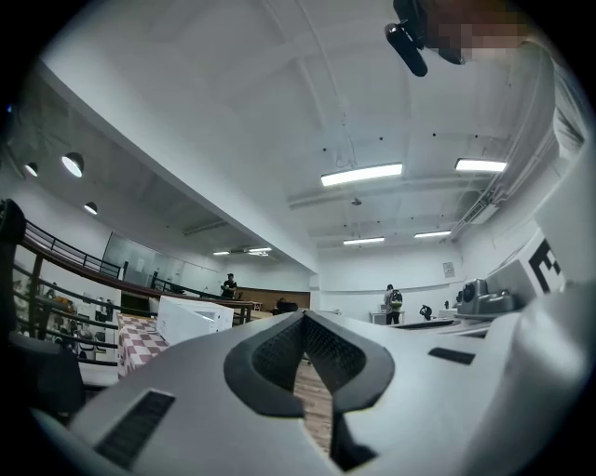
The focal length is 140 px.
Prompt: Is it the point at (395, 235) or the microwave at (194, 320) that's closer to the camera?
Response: the microwave at (194, 320)

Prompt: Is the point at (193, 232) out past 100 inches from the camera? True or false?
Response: true

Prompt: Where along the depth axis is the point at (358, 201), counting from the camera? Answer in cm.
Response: about 241.0 centimetres

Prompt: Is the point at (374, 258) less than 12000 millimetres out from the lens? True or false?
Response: true

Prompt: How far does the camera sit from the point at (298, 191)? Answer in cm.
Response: about 338.3 centimetres

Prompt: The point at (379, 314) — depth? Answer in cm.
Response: about 353.0 centimetres

